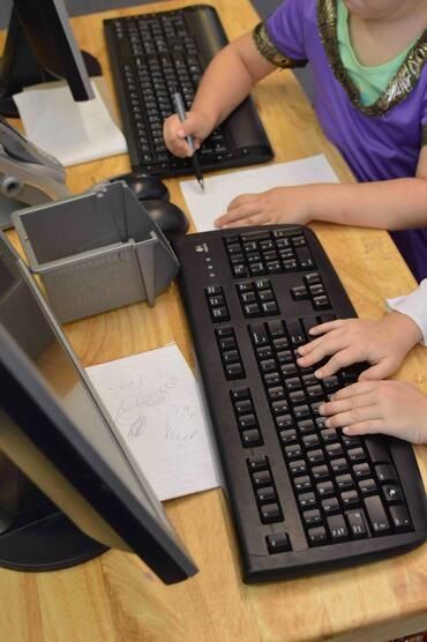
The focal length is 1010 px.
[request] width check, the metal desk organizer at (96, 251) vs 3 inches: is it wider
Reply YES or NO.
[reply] YES
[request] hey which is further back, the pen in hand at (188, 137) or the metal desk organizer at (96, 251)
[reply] The pen in hand is further away.
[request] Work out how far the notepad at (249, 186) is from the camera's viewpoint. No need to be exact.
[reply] Approximately 45 inches.
